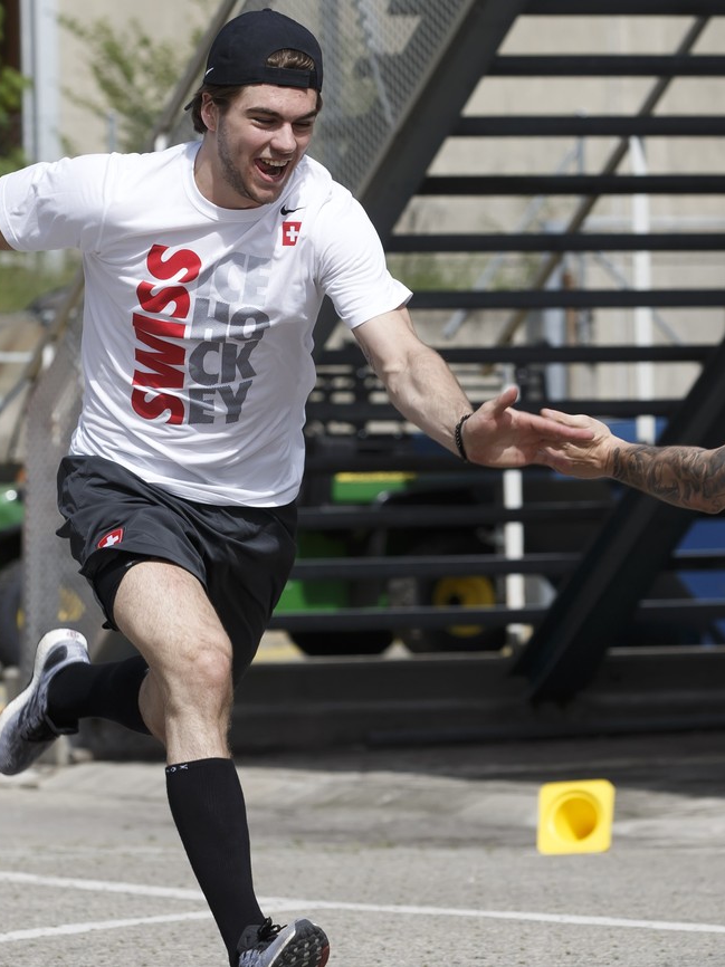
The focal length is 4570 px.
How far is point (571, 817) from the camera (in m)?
16.969
